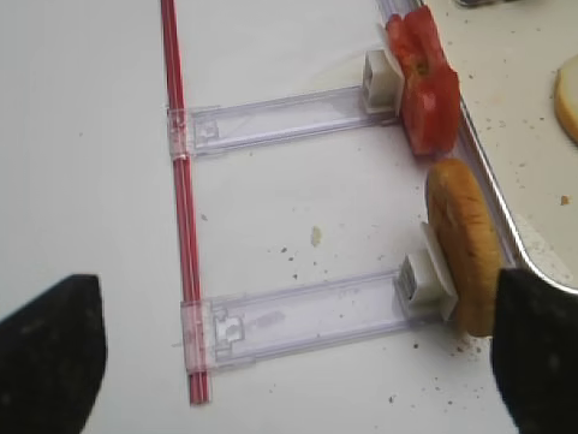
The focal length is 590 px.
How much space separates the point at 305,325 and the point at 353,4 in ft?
0.831

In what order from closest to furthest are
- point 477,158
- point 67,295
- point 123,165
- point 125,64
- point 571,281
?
point 67,295, point 571,281, point 477,158, point 123,165, point 125,64

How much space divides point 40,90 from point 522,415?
1.321 feet

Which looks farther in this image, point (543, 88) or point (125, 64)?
point (125, 64)

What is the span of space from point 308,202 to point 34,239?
0.558ft

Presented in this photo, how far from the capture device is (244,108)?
405 mm

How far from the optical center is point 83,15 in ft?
1.491

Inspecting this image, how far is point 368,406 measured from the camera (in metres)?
0.314

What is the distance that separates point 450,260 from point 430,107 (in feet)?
0.307

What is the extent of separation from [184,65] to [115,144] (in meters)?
0.079

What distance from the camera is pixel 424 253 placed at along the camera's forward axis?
30.0 cm

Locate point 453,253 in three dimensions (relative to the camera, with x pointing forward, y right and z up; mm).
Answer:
(281, 78, -17)

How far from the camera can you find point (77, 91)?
420 millimetres

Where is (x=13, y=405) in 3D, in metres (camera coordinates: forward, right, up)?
(0.088, -0.040, -0.027)

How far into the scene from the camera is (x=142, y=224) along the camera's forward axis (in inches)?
14.49

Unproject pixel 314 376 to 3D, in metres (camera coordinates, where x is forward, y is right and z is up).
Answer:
(0.321, 0.014, -0.085)

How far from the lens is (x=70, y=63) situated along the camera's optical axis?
17.05 inches

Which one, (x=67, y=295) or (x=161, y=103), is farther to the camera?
(x=161, y=103)

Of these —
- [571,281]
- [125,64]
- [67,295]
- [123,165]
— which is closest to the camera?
[67,295]

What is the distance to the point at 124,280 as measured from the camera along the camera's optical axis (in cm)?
35.2

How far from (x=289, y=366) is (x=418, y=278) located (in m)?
0.086

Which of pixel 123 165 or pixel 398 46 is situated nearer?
pixel 398 46

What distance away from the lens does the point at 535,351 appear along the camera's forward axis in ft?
0.337
